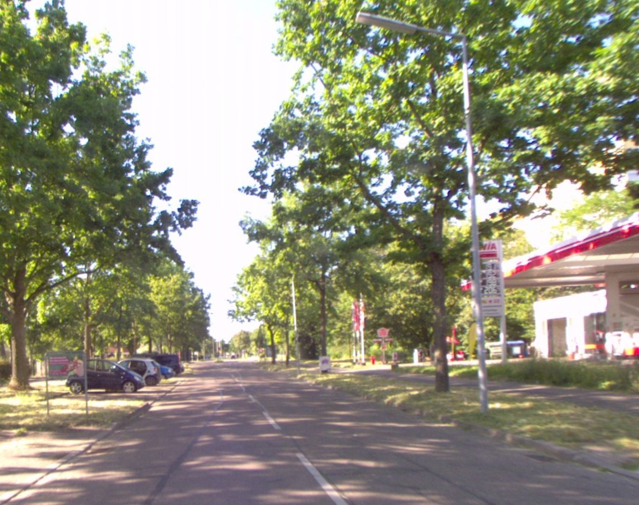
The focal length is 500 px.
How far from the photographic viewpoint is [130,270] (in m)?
32.2

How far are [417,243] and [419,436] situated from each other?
22.7ft

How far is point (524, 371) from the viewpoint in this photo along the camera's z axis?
21.3 m

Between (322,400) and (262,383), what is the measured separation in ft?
30.3

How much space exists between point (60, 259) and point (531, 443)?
20.1m

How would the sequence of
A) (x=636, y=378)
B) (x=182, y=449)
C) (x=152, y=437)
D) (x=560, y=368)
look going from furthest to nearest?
1. (x=560, y=368)
2. (x=636, y=378)
3. (x=152, y=437)
4. (x=182, y=449)

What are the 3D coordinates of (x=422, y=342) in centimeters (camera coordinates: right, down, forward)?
(919, 873, 5046)

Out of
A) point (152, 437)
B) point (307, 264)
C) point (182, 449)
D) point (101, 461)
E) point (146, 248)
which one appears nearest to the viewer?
point (101, 461)

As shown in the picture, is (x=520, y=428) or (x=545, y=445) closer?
(x=545, y=445)

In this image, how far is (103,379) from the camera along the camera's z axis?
2064cm

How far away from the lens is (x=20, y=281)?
2153 centimetres

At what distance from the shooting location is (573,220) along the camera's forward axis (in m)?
59.3

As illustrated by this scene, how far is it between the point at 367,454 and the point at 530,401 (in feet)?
25.3

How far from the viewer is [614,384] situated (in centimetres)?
1663

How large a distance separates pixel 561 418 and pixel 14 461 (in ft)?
35.1

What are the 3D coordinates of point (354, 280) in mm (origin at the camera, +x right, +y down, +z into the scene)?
(1542, 1546, 27418)

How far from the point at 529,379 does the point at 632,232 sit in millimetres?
5777

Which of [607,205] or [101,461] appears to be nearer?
[101,461]

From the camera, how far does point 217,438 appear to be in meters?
9.25

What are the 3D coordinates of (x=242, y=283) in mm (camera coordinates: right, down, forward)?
(-10153, 3813, 63606)

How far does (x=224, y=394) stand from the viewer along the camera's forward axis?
1889 centimetres

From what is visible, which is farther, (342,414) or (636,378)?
(636,378)

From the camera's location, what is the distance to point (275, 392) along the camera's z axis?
64.0 feet
